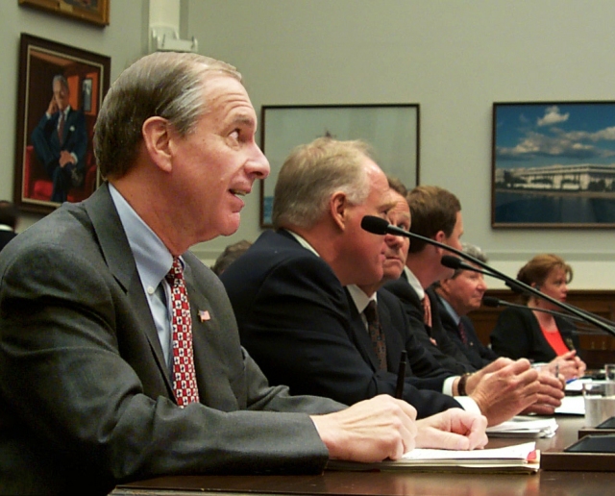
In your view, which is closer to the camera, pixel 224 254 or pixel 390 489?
pixel 390 489

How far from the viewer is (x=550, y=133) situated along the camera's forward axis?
1570 centimetres

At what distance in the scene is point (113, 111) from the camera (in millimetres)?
3184

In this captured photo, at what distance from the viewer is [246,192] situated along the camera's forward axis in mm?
3291

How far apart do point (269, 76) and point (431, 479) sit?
1402cm

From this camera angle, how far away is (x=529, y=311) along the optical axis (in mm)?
11404

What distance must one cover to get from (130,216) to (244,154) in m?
0.30

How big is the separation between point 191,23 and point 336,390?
507 inches

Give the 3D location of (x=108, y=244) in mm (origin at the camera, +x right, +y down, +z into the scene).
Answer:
(-360, -6, 2882)

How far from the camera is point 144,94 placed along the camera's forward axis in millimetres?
3145

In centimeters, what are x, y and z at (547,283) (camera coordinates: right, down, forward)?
(183, 27, 1220)

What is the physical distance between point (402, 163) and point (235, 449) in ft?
44.5

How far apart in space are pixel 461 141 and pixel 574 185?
3.94ft

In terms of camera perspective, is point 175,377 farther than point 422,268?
No

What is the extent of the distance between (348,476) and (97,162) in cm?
105

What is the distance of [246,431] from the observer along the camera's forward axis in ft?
8.31

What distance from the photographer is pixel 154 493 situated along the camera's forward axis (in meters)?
2.24

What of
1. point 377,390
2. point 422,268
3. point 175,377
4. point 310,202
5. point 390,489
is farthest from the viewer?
point 422,268

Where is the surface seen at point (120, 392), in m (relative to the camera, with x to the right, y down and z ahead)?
(-0.29, 0.22, 2.46)

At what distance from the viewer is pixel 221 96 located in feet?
10.5

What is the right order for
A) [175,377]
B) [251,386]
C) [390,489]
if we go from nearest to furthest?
[390,489] < [175,377] < [251,386]

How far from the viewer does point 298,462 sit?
8.35ft
